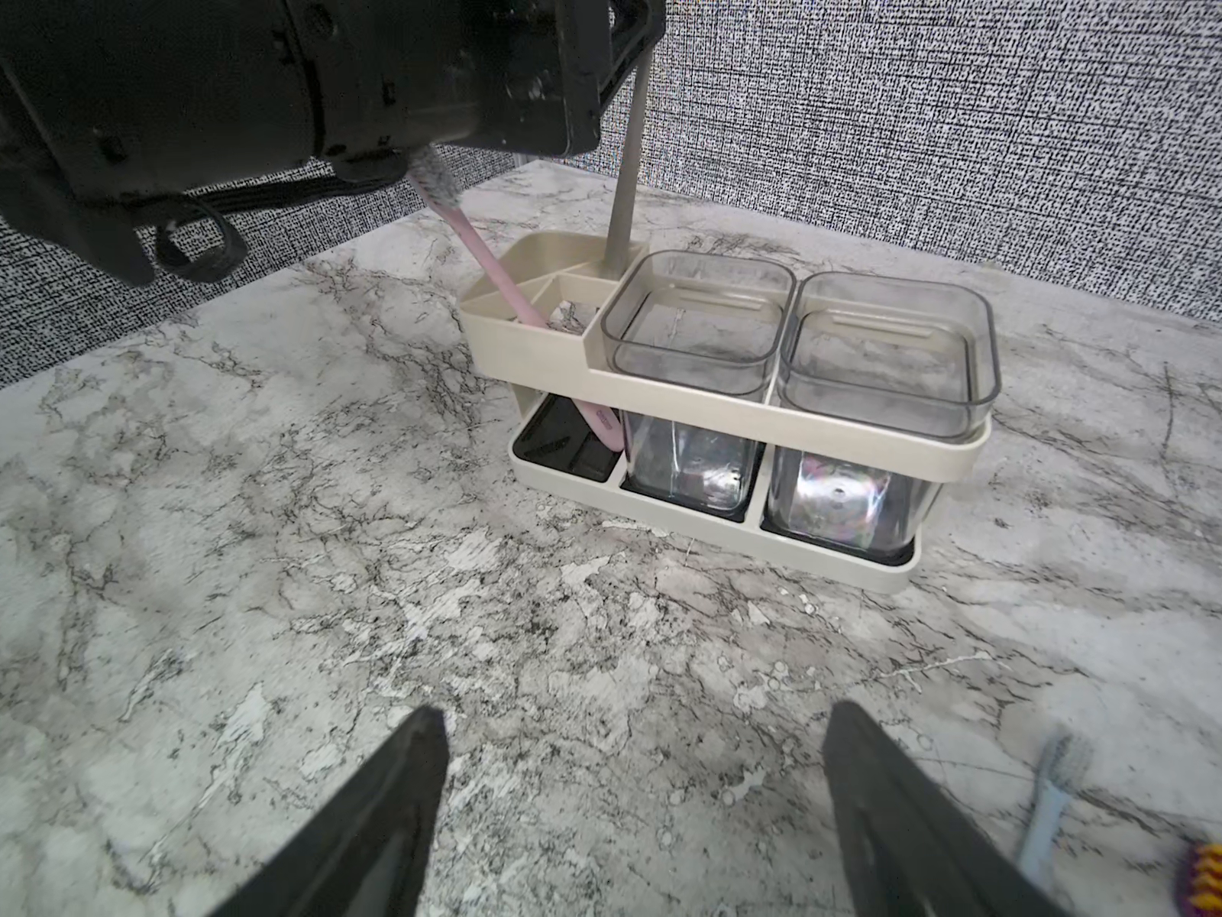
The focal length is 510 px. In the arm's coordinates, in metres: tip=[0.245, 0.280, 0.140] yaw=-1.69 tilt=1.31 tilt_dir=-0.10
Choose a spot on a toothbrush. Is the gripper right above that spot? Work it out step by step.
Toothbrush: pixel (1070, 753)
Going straight down, the gripper lands at: (662, 893)
Gap right in the picture: about 0.156 m
Gap up in the picture: about 0.039 m
Picture right, in the arm's axes = (cos(yaw), sin(yaw)) = (cos(-1.69), sin(-1.69)) = (-0.119, -0.993)
Picture up, in the arm's axes = (-sin(yaw), cos(yaw)) = (0.993, -0.119)
Move = gap right * picture right + gap up * picture up = 0.156 * (-0.119, -0.993) + 0.039 * (0.993, -0.119) = (0.020, -0.160) m
Target = tip + move = (0.245, 0.280) + (0.020, -0.160) = (0.265, 0.120) m
Length of the move = sqrt(0.020^2 + (-0.160)^2) = 0.161 m
Lined up (within 0.02 m)? 0.161 >= 0.02, so no
